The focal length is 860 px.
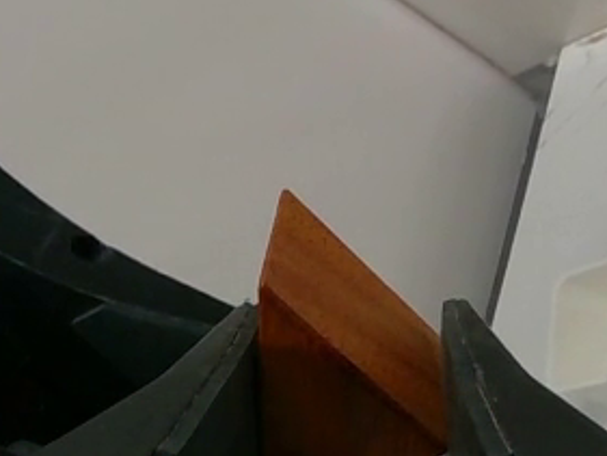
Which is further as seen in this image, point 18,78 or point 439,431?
point 18,78

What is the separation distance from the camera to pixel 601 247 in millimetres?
719

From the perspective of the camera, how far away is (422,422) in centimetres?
13.2

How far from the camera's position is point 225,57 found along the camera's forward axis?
0.841 metres

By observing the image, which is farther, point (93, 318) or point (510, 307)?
point (510, 307)

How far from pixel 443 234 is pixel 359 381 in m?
0.826

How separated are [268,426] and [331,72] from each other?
0.787 m

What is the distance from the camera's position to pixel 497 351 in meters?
0.114

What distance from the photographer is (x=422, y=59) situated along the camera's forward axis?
37.80 inches

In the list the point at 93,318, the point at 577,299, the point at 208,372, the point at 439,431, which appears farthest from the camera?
the point at 577,299

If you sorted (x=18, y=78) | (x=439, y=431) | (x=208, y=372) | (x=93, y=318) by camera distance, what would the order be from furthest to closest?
(x=18, y=78)
(x=93, y=318)
(x=439, y=431)
(x=208, y=372)

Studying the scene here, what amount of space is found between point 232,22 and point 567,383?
471 mm

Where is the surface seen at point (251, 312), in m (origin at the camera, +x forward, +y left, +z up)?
(0.138, 0.008, -0.013)

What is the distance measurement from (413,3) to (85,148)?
0.404m

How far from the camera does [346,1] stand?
91.8 centimetres

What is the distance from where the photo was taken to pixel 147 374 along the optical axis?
0.538 ft

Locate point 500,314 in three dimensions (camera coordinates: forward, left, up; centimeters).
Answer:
(81.3, -19.0, -8.3)

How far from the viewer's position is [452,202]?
954 mm

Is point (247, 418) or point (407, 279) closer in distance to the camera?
point (247, 418)

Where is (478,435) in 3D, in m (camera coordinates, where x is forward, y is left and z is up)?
(0.089, -0.018, -0.022)

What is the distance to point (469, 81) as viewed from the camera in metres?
0.991

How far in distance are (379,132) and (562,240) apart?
245 millimetres

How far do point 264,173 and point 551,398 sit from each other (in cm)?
75.7
